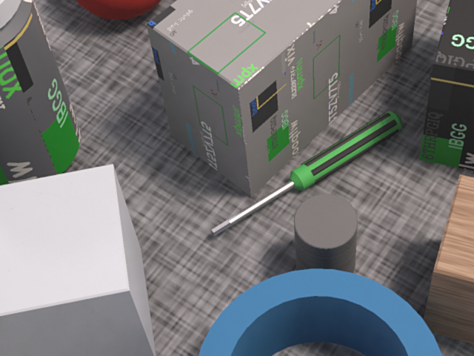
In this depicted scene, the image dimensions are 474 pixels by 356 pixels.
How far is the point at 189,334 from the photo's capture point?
45.5 cm

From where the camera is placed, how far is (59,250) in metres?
0.396

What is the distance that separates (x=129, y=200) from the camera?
50.0cm

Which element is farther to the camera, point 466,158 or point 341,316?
point 466,158

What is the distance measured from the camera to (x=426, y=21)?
55.2cm

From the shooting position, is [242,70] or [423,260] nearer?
[242,70]

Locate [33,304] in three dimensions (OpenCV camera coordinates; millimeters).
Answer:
(-81, 51, 383)

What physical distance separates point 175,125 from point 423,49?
0.489 feet

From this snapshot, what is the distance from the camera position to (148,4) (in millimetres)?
547

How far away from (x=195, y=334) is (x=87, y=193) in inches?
3.64

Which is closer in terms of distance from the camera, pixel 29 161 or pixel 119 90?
pixel 29 161

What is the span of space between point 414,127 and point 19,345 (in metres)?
0.236

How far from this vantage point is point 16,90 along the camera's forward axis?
17.40 inches

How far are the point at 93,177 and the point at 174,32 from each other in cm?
7.9

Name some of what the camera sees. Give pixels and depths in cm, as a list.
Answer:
- screwdriver [327, 162]: 48.9 cm

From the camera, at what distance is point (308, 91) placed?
0.474 metres

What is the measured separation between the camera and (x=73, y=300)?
383 millimetres

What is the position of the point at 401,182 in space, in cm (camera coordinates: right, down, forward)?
(8.5, 0.2, 49.3)
